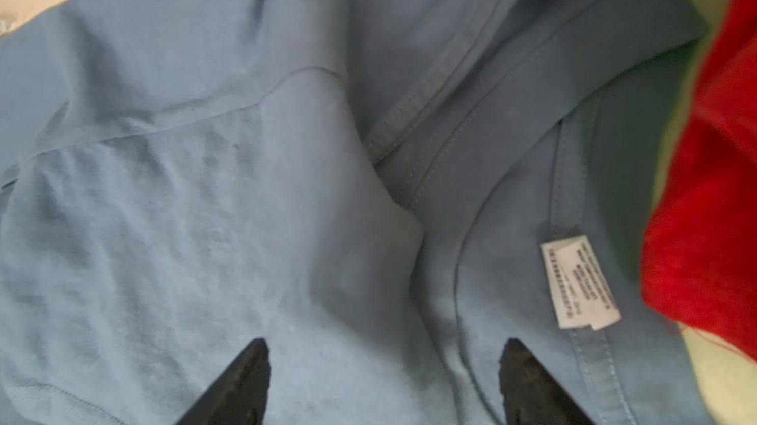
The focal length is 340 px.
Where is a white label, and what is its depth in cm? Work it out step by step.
Location: (583, 298)
Edges: (551, 291), (604, 278)
Span in the image = √((604 - 551)² + (291 - 278)²) = 55 px
Actual span ≈ 1.9 cm
Distance = focal length × actual span / span in the image = 340 × 1.9 / 55 = 11.7 cm
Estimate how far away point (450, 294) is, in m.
0.131
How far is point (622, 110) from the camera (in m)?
0.120
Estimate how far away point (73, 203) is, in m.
0.152
